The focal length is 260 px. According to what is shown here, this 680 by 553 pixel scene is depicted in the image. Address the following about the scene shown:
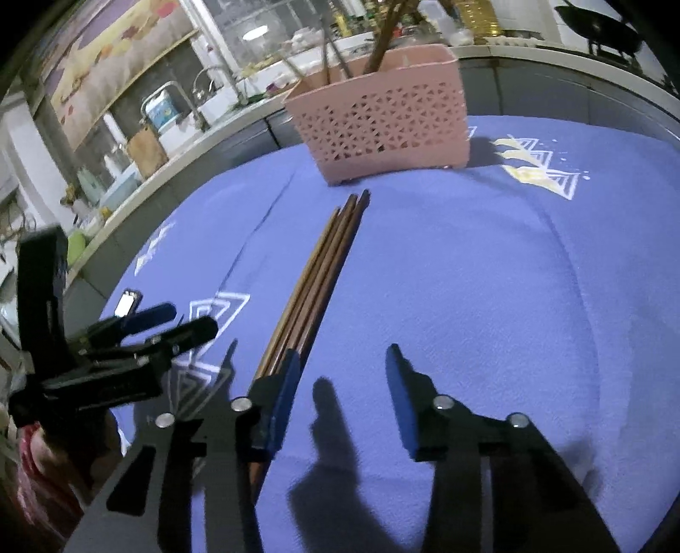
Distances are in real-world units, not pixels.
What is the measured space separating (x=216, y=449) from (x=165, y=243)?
451 millimetres

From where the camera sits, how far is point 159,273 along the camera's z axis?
31.3 cm

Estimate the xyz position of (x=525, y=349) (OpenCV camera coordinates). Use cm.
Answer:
(8.9, 2.8, 10.3)

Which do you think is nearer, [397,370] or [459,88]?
[397,370]

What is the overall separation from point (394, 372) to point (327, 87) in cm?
22.0

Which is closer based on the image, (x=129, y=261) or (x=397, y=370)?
(x=397, y=370)

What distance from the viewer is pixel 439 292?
14.2 cm

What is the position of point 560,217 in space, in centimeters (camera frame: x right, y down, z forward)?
(15.7, -5.3, 13.4)

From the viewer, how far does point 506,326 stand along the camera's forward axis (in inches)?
4.48

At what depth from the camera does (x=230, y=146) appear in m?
0.622

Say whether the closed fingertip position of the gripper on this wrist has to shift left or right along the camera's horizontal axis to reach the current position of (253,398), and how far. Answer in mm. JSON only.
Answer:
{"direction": "left", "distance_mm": 32}

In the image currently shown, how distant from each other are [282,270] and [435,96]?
194 millimetres

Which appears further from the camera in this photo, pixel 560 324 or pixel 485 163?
pixel 485 163

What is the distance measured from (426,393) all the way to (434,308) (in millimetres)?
64

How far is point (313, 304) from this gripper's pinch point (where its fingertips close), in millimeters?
50

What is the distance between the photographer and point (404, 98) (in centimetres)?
17.0

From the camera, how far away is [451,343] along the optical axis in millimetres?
122

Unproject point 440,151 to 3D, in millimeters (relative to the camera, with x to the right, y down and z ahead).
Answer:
(88, -127, 201)

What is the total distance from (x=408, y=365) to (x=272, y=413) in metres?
0.056

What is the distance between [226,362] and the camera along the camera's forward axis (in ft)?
0.557

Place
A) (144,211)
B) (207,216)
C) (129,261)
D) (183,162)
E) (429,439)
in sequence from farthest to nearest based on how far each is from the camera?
1. (129,261)
2. (144,211)
3. (183,162)
4. (207,216)
5. (429,439)

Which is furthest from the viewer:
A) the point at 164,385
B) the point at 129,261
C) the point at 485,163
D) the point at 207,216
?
the point at 129,261

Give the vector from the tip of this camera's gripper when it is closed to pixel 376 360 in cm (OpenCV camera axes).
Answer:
(1.7, 0.0, 0.3)

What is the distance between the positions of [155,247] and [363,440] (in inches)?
19.23

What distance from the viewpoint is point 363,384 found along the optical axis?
5.02 inches

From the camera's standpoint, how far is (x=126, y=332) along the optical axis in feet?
0.540

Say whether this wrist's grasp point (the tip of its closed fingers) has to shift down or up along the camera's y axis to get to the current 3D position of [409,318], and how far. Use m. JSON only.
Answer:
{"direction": "up", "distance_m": 0.021}
